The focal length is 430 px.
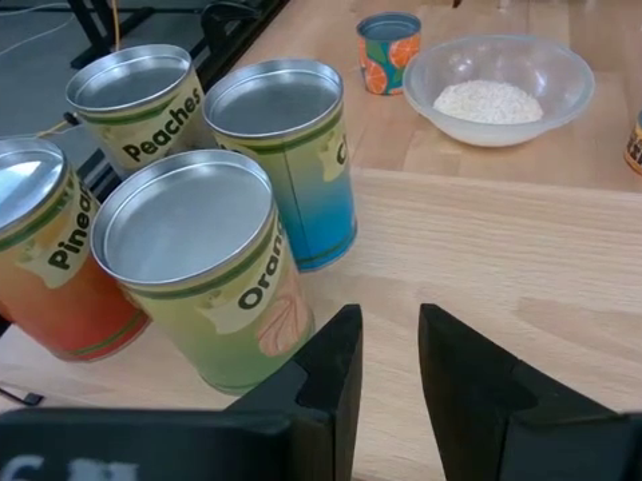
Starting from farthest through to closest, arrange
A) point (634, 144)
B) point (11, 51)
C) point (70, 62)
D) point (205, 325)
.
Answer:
point (11, 51), point (70, 62), point (634, 144), point (205, 325)

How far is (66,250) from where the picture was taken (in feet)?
0.643

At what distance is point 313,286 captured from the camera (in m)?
0.252

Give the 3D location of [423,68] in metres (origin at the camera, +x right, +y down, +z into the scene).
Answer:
(0.096, -0.160, 0.398)

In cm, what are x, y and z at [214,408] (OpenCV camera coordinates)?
(-5.2, 8.2, 21.4)

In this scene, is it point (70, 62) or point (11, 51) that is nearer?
point (70, 62)

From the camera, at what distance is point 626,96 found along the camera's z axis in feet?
1.303

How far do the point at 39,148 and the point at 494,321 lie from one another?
9.28 inches

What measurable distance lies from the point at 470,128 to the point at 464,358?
30.1 centimetres

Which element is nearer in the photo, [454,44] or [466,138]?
[466,138]

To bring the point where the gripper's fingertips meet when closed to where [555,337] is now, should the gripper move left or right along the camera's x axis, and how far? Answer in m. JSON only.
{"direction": "right", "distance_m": 0.101}

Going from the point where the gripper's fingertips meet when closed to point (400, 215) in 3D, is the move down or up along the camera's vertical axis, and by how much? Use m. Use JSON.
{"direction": "up", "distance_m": 0.036}

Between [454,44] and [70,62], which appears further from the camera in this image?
[70,62]

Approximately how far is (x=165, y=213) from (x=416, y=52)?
13.83 inches

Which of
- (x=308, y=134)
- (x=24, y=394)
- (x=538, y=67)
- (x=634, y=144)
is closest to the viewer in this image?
(x=308, y=134)

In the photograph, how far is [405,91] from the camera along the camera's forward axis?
37.2 cm

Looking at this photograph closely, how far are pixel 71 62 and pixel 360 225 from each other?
3.125m

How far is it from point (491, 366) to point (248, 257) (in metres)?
0.097

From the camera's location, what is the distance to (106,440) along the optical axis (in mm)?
37

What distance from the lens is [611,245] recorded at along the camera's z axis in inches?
9.44

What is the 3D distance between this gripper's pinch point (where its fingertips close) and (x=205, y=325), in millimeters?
78

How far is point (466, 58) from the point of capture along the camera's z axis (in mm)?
413

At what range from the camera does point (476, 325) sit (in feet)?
0.722

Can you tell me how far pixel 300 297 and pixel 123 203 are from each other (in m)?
0.083

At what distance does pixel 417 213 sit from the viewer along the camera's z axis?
27.8cm

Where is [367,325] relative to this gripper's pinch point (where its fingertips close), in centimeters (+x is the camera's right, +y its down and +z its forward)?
(0.8, 2.5, 12.2)

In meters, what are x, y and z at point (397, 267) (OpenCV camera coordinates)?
(0.045, 0.016, 0.252)
